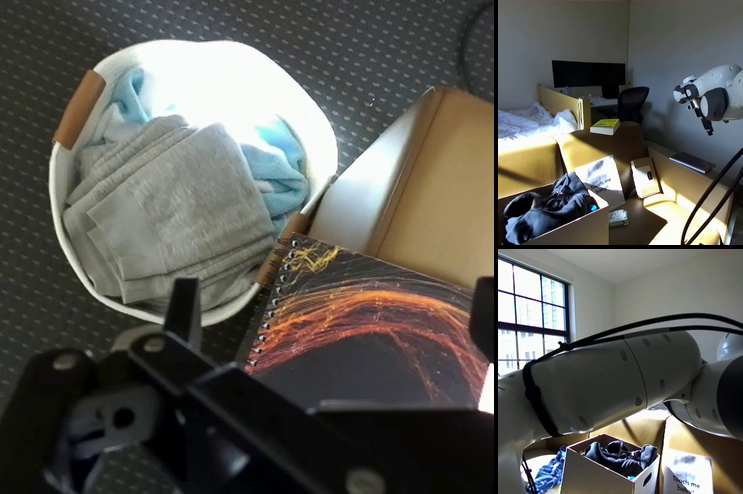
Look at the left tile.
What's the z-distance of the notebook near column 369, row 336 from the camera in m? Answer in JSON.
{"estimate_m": 0.329}
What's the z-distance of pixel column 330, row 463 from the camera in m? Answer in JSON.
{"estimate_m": 0.072}
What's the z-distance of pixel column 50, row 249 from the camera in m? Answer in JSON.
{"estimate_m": 1.000}
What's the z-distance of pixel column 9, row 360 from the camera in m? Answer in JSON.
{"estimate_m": 0.967}
